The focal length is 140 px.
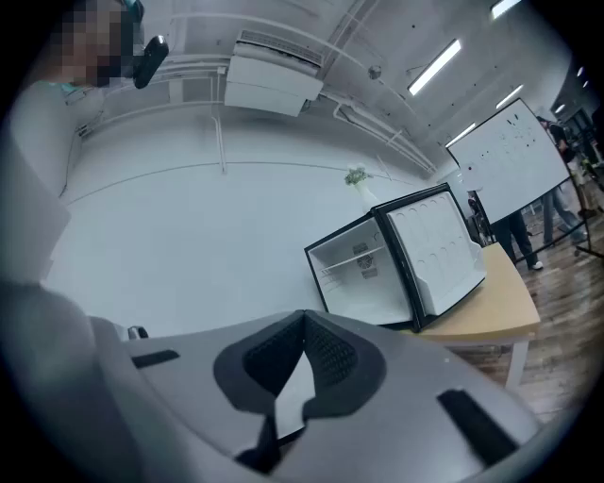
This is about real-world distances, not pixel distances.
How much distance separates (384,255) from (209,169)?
4.645ft

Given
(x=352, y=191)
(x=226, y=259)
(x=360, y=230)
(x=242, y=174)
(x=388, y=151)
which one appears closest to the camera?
(x=360, y=230)

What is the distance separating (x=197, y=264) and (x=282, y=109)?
74.12 inches

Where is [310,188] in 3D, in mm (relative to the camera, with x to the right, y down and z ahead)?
(58, -524, 1354)

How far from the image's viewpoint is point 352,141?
7.441 feet

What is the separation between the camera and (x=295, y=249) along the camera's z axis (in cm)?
106.8

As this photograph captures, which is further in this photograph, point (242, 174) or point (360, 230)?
point (242, 174)

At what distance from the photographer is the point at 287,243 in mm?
1055

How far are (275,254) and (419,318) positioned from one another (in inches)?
34.61

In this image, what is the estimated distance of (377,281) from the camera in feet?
2.347

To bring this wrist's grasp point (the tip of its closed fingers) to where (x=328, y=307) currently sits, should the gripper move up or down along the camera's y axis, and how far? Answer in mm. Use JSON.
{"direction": "down", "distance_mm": 294}

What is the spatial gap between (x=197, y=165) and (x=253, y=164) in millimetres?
488

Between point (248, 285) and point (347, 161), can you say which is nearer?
point (248, 285)

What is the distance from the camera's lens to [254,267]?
2.968ft

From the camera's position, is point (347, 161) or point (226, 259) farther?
point (347, 161)

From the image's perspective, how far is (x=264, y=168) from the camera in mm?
1214

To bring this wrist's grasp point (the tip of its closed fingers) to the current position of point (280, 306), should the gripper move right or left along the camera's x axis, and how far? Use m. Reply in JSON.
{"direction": "left", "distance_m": 0.147}

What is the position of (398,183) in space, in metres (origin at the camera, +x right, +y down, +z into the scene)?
(1.937, -1.186, 2.489)

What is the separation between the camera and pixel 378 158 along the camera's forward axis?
247.3 cm

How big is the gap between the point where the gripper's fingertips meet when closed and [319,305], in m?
0.978

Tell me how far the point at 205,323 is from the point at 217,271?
0.327m

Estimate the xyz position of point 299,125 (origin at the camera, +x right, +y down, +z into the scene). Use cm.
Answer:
(-6.5, -168.0, 173.9)

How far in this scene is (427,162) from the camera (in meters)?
3.150

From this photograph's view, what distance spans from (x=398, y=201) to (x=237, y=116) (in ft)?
6.689

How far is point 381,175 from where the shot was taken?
7.334ft

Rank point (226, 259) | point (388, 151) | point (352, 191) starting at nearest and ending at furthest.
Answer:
point (226, 259) → point (352, 191) → point (388, 151)

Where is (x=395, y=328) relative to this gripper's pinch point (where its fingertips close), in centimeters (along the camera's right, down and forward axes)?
(38.5, 30.8, 36.6)
